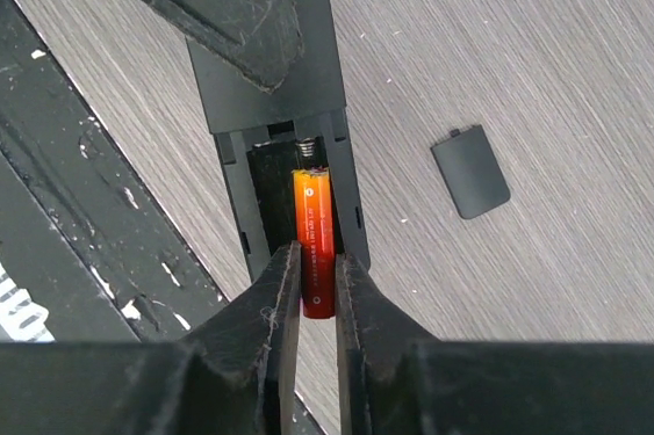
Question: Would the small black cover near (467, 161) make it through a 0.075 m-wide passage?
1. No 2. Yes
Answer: 2

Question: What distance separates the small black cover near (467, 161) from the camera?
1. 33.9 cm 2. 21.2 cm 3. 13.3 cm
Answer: 1

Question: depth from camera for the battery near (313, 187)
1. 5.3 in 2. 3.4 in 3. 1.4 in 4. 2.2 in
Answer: 1

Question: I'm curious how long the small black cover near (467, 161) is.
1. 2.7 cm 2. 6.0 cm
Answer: 2

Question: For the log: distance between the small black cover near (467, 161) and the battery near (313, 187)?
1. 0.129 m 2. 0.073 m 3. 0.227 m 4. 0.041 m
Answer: 3

